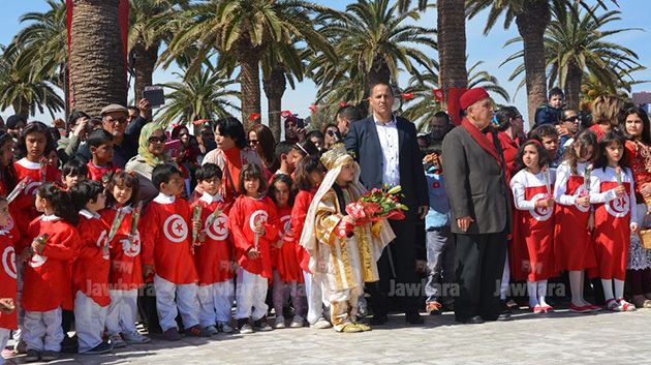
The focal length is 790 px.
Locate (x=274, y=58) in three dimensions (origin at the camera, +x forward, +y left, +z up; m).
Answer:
(22.64, 1.46, 3.55)

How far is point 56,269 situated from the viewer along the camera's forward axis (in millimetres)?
6152

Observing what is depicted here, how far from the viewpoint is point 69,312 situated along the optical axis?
21.6ft

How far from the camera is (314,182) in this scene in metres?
7.57

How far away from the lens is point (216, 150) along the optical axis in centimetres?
815

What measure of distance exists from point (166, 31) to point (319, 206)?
20.2 metres

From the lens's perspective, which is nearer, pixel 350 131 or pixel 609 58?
pixel 350 131

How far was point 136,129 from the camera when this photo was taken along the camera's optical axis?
8.27 meters

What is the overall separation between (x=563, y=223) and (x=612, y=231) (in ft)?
1.60

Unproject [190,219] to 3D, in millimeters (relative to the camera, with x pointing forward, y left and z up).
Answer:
(7184, 1225, -338)

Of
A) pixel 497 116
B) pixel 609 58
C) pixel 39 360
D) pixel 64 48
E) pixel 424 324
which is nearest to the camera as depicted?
pixel 39 360

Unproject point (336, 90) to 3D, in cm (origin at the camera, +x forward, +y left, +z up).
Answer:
(3462, -48, 403)

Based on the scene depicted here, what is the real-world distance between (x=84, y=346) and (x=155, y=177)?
1593mm

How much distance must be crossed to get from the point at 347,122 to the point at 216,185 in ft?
10.5

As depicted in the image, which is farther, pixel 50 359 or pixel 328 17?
pixel 328 17

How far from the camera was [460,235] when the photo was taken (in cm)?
745

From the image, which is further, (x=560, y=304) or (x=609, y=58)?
(x=609, y=58)

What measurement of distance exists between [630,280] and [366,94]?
24.7 m

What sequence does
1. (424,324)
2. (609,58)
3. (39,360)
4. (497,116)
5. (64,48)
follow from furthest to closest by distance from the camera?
(609,58) → (64,48) → (497,116) → (424,324) → (39,360)

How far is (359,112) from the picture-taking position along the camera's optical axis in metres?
11.0

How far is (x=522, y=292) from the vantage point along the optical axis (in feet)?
27.2

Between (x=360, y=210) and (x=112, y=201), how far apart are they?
2.12 metres

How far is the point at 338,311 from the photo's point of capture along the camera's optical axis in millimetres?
7043
